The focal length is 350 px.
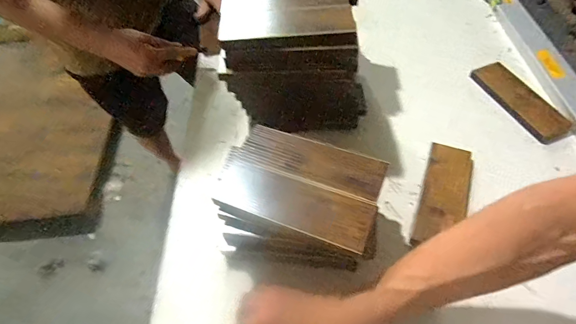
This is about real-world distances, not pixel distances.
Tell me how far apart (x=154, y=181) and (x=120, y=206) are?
0.17m

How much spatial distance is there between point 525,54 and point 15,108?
1.94 m

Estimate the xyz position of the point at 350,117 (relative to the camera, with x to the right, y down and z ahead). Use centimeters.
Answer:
(9.9, -7.2, 56.4)

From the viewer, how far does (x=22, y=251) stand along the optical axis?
128.6 centimetres

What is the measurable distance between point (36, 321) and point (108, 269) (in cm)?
25.7

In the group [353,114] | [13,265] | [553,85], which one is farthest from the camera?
[13,265]

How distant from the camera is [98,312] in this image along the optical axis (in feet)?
3.82

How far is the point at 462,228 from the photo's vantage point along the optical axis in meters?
0.35

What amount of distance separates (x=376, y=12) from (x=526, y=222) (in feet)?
2.29

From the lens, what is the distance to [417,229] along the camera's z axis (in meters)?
0.49

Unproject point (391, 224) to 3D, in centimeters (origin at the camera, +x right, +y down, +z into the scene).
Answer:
(14.6, 8.8, 49.7)

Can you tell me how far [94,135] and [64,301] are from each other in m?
0.68

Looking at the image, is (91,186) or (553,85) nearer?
(553,85)

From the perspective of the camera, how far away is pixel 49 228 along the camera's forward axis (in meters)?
1.42

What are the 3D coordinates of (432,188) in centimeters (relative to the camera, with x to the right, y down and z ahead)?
(21.1, 3.8, 51.6)

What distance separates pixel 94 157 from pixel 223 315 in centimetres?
130.6

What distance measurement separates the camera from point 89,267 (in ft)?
4.21

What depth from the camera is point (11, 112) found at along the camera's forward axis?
5.268 ft

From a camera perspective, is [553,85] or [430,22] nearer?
[553,85]

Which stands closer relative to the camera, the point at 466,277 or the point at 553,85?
the point at 466,277

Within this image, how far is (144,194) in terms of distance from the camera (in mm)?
1553

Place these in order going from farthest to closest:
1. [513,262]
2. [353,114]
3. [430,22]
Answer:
[430,22]
[353,114]
[513,262]

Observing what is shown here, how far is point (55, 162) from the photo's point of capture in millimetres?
1477
